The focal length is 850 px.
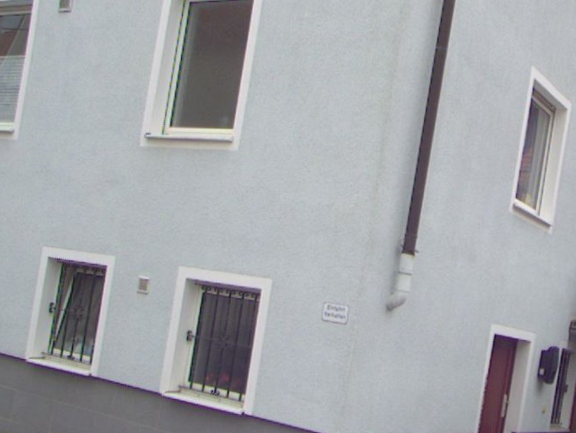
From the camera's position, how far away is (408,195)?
7.02 m

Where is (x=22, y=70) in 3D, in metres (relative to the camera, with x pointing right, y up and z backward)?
(-2.74, 1.44, -9.77)

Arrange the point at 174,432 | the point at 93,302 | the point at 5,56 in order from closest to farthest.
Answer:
the point at 174,432 < the point at 93,302 < the point at 5,56

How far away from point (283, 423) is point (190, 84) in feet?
11.5

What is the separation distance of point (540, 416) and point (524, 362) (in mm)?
844

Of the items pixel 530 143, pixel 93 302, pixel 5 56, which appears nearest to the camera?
pixel 93 302

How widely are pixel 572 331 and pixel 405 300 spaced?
14.2 ft

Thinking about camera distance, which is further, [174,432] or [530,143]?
[530,143]

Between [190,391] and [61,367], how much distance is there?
64.9 inches

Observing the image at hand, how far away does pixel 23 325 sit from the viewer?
9016 millimetres

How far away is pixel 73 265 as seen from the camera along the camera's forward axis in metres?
8.97

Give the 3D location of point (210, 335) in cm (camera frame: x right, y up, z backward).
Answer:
(-70, -107, -805)

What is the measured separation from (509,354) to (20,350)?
17.0 ft

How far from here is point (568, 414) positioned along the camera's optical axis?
10653 mm

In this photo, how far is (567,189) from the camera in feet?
32.1

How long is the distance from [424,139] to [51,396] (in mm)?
4481

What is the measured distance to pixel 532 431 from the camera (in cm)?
952

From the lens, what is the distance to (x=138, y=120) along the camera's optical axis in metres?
8.52

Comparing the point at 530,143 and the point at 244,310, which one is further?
the point at 530,143

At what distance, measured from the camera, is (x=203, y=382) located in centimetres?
799

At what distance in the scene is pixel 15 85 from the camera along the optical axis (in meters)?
10.1

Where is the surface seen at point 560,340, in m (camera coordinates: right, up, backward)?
(3.31, -1.43, -9.94)
